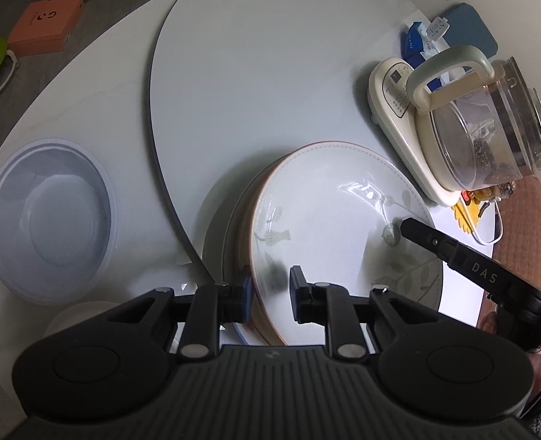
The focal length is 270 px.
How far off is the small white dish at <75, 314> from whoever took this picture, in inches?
~5.5 in
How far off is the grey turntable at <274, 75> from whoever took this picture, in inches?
~10.4 in
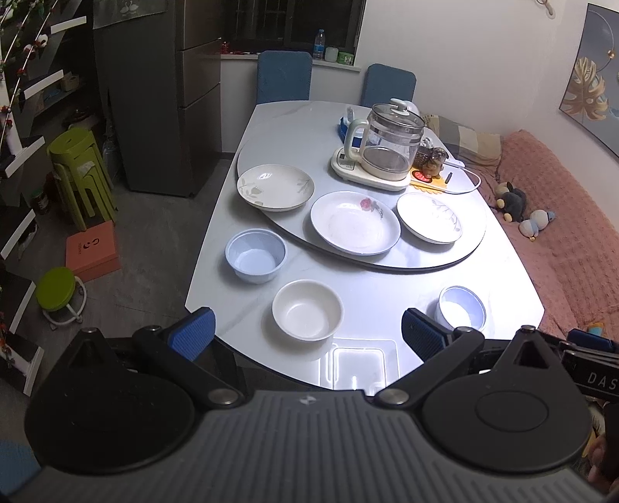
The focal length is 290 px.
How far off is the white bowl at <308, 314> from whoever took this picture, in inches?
~20.4 in
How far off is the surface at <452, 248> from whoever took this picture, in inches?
~26.5 in
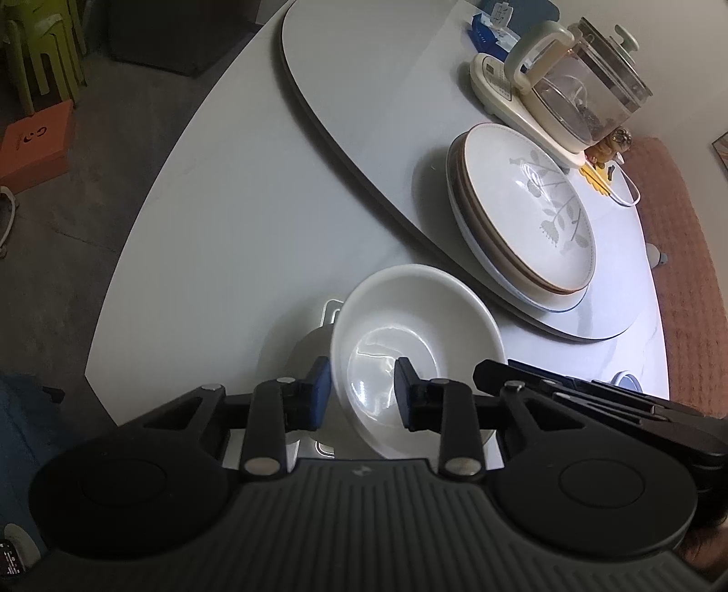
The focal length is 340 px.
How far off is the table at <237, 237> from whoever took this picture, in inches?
~9.7 in
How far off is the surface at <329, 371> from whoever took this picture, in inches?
~5.6 in
